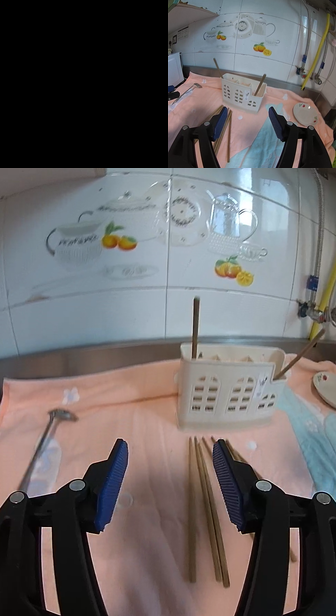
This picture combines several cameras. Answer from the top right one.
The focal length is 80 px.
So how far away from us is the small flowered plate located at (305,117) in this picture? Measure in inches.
Its depth is about 13.8 inches.

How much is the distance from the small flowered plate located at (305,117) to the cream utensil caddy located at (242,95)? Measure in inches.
Just about 14.7 inches.

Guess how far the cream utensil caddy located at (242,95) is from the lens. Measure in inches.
Estimated at 12.4 inches.

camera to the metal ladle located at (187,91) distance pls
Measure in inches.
It's about 14.5 inches away.

